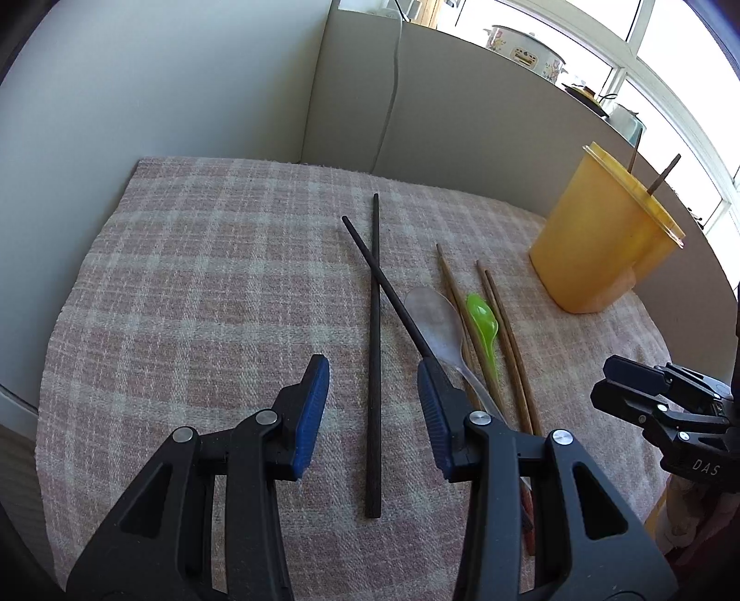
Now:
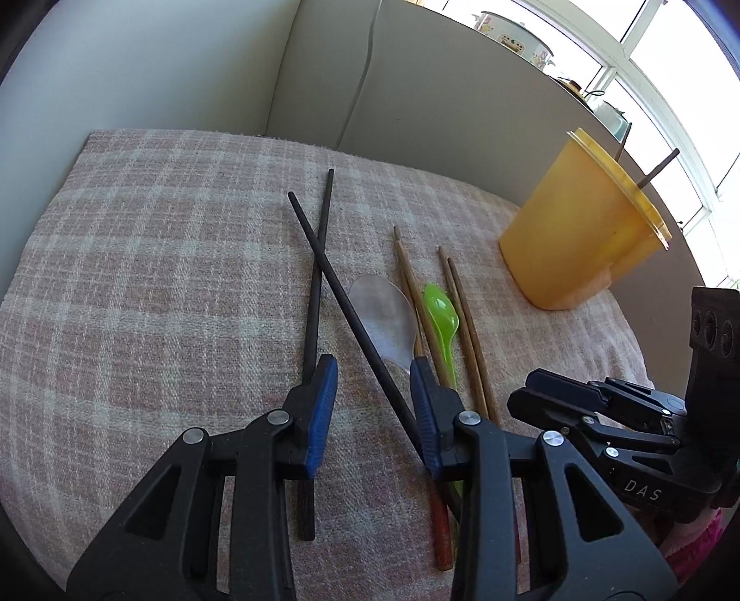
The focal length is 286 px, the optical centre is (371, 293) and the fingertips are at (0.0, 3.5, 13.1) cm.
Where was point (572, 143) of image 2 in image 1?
[588, 157]
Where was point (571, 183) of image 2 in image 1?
[589, 194]
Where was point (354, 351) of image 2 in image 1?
[411, 353]
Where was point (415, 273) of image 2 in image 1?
[458, 285]
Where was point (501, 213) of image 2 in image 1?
[530, 226]
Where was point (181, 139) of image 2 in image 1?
[232, 167]
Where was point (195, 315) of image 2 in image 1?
[270, 325]
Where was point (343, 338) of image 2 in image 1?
[401, 342]
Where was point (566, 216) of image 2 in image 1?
[587, 224]
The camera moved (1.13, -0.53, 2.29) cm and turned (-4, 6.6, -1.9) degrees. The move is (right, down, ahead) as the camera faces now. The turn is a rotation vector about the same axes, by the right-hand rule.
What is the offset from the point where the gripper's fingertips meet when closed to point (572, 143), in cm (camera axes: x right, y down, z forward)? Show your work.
Same point in image 1: (588, 157)
Lens distortion: too large to triangulate
Depth ≈ 15.5 cm
Right of the camera ≈ 15.4 cm
Down from the camera ≈ -11.4 cm
Offset = (right, down, depth) - fingertips = (15.4, -11.4, 15.5) - (0.0, 3.5, 13.1) = (15.4, -14.9, 2.4) cm
Between the fingers? no
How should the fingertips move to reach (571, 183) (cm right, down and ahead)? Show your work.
Same point in image 1: (589, 194)
Lens distortion: too large to triangulate
Depth ≈ 16.2 cm
Right of the camera ≈ 14.9 cm
Down from the camera ≈ -8.1 cm
Offset = (right, down, depth) - fingertips = (14.9, -8.1, 16.2) - (0.0, 3.5, 13.1) = (14.9, -11.6, 3.1) cm
Between the fingers? no
